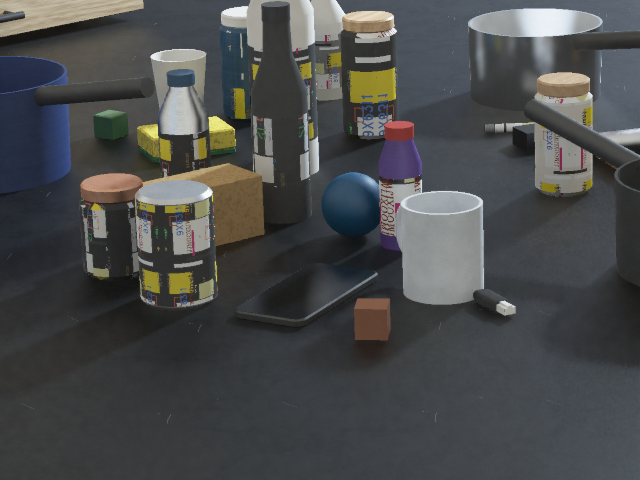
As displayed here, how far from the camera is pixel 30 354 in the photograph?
6.783 feet

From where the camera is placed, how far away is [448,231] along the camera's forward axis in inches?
84.13

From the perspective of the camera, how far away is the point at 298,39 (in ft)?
8.35

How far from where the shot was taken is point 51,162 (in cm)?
260.1

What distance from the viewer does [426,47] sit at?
319.9 cm

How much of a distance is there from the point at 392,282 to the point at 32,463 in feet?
1.70

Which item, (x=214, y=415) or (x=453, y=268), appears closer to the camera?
(x=214, y=415)

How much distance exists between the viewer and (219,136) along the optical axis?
2.69 m

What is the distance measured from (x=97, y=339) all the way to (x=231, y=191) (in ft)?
1.02

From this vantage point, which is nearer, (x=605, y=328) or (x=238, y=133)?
(x=605, y=328)

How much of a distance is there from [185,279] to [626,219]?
0.43 meters

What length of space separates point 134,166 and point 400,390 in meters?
0.79

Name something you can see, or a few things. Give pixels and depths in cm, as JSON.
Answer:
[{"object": "plug", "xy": [493, 302], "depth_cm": 212.6}]

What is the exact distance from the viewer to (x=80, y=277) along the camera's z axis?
2274 mm

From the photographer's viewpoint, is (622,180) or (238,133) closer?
(622,180)

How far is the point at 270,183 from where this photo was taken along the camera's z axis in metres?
2.41

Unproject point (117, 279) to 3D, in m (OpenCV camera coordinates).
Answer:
(-0.200, 0.039, 2.258)

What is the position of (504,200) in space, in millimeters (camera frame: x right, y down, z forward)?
(200, -43, 2478)
